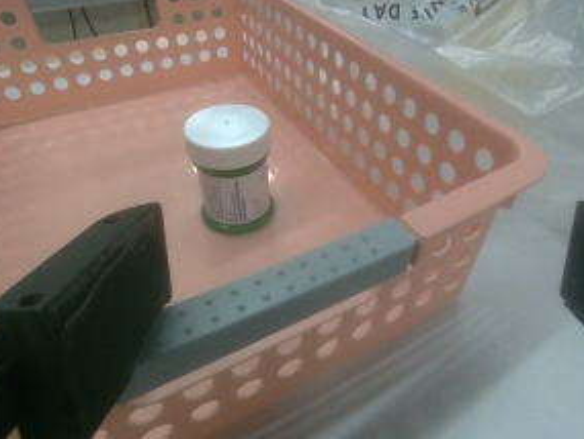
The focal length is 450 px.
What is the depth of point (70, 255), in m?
0.068
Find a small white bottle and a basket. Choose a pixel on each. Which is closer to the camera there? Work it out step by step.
Small white bottle: pixel (226, 130), depth ~ 20.7 cm
Basket: pixel (35, 124), depth ~ 30.9 cm
Depths: 20.7 < 30.9
Answer: small white bottle
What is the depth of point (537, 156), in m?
0.151
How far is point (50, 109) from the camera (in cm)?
31.8
